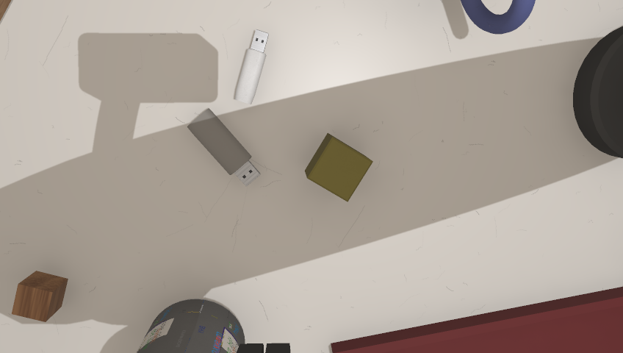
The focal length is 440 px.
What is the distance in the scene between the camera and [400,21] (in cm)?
27.8

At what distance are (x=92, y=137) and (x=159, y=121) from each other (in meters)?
0.04

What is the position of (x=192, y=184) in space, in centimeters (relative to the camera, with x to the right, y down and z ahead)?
(-7.7, 0.5, 28.8)

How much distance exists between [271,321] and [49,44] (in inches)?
8.92

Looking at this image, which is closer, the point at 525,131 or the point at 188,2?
the point at 188,2

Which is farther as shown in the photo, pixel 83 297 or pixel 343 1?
pixel 83 297

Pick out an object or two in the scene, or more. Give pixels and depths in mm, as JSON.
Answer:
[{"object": "cube", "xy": [337, 167], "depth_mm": 263}, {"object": "USB stick", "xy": [223, 146], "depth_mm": 276}, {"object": "plug", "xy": [252, 68], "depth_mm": 267}, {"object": "block", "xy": [40, 296], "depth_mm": 273}]

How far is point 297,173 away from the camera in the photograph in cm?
29.2

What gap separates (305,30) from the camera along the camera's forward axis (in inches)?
10.84

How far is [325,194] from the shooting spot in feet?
0.97

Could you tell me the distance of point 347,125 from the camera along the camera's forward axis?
288mm

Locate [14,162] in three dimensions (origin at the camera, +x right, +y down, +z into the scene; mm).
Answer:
(-186, -9, 278)

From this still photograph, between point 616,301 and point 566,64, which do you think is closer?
point 566,64

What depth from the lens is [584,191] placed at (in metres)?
0.31

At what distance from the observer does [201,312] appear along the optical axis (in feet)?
0.92

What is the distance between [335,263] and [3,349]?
0.23 metres

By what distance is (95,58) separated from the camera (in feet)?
0.89

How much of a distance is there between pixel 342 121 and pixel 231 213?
0.10 meters
